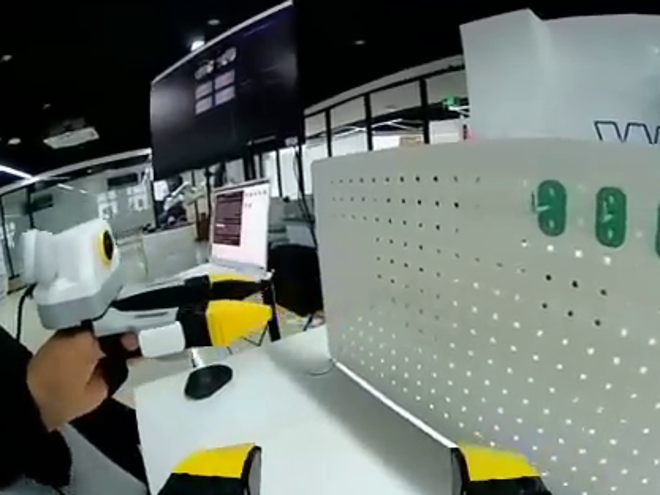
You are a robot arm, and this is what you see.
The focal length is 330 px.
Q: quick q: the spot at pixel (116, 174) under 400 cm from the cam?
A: No.
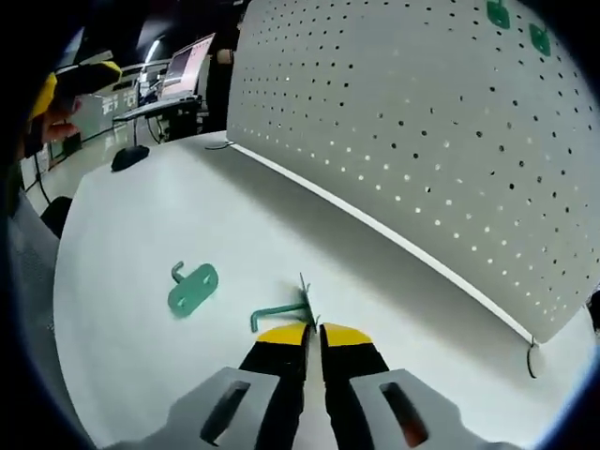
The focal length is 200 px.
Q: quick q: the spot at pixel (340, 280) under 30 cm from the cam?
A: Yes.
